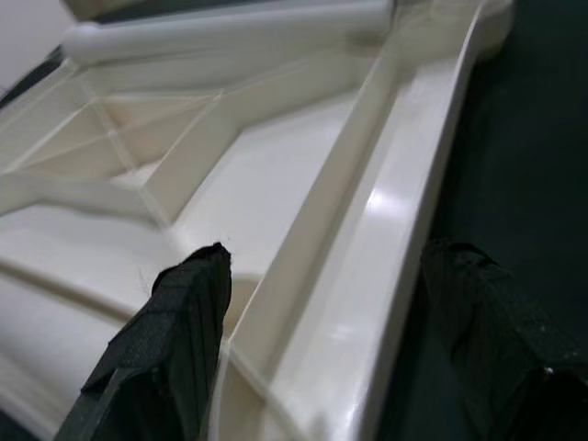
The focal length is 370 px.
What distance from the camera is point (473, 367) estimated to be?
76 mm

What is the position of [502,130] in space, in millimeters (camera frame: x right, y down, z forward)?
(118, -49, 205)

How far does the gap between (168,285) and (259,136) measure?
19.1cm

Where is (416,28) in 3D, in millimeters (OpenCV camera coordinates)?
(80, -121, 234)

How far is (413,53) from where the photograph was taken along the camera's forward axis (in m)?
0.239

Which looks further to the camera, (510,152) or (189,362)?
(510,152)

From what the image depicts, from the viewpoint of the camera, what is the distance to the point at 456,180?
189mm

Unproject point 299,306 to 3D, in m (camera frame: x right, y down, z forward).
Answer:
(0.004, 0.037, 0.153)

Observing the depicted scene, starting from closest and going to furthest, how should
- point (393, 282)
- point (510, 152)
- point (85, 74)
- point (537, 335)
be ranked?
point (537, 335), point (393, 282), point (510, 152), point (85, 74)

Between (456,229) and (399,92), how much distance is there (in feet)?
0.343

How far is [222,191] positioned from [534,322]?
7.47 inches

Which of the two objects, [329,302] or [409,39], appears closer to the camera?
[329,302]

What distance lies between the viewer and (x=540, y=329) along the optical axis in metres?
0.064

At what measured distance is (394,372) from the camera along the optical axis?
0.133 meters

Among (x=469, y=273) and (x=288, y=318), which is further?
(x=288, y=318)

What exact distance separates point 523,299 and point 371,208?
0.361 feet

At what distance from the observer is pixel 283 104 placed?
26.0 centimetres

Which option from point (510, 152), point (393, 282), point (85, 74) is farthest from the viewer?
point (85, 74)

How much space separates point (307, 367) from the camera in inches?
5.26

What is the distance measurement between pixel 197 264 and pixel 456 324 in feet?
0.205

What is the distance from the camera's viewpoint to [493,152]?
0.640 feet

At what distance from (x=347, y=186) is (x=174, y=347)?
0.143 m

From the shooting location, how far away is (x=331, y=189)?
186 millimetres
